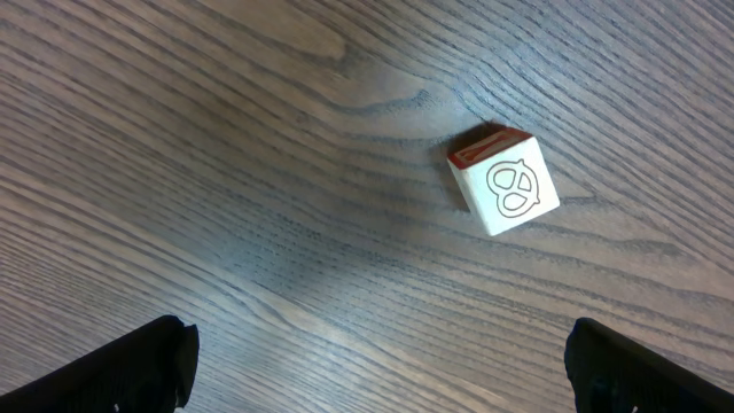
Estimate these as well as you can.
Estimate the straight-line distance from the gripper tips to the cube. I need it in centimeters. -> 8.1 centimetres.
